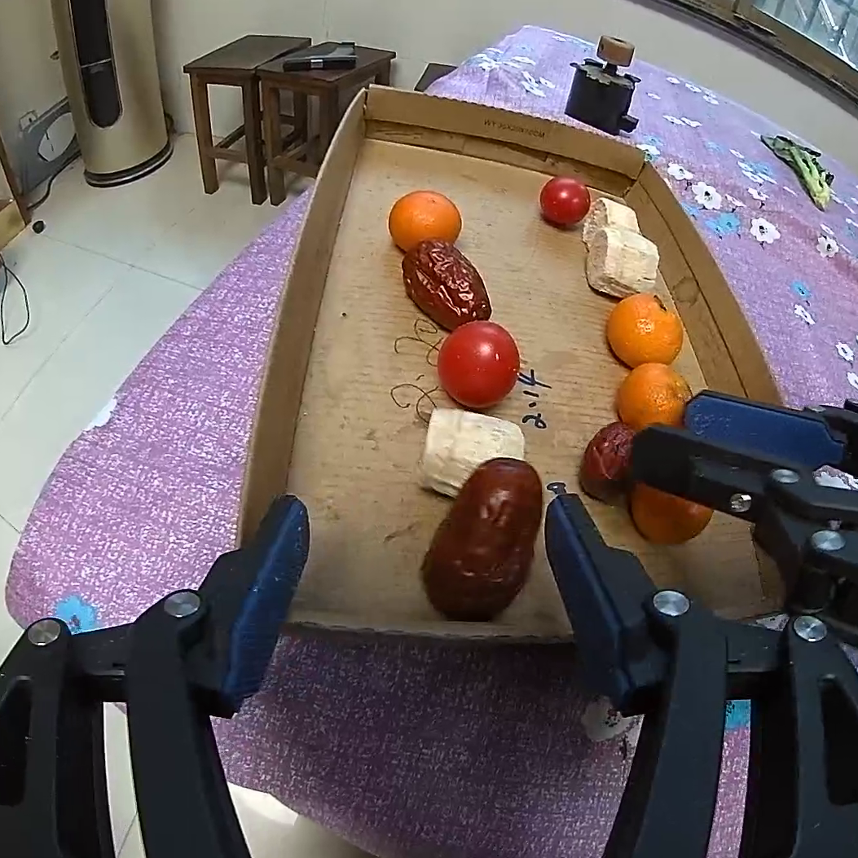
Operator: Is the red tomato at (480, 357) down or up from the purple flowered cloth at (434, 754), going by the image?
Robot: Up.
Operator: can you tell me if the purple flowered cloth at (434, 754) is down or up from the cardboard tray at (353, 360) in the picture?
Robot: Down.
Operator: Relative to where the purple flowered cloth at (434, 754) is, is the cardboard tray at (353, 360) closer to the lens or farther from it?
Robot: Farther.
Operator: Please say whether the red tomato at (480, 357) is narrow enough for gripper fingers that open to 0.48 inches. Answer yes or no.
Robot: No.
